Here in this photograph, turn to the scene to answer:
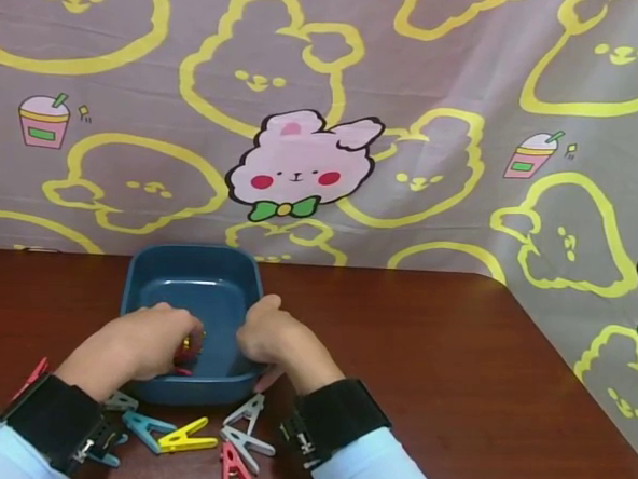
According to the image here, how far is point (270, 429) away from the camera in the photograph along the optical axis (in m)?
0.523

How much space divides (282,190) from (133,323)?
30.3cm

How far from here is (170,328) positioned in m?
0.472

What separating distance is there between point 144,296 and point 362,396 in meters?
0.344

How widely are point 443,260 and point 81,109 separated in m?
0.582

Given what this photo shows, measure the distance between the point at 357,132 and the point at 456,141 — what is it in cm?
12.5

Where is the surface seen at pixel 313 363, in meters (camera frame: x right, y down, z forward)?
(-0.006, 0.122, 0.461)

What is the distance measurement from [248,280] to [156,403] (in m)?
0.223

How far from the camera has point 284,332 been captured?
482 millimetres

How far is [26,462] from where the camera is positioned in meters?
0.345

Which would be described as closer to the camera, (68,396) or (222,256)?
(68,396)

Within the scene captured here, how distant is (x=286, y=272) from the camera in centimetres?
78.6

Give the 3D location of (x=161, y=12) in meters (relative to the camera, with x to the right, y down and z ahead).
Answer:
(-0.157, -0.253, 0.482)

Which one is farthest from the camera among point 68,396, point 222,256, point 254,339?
point 222,256

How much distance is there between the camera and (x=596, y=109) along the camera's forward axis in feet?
2.161

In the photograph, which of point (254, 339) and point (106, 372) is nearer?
point (106, 372)

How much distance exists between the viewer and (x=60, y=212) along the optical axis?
0.642 m

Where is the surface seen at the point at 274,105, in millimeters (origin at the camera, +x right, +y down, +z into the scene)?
(-52, -172, 585)

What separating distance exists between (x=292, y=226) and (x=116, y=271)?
0.266m

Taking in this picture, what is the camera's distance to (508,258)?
823 mm

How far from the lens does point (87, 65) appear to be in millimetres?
508

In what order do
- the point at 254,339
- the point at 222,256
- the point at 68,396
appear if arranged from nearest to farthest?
the point at 68,396 < the point at 254,339 < the point at 222,256
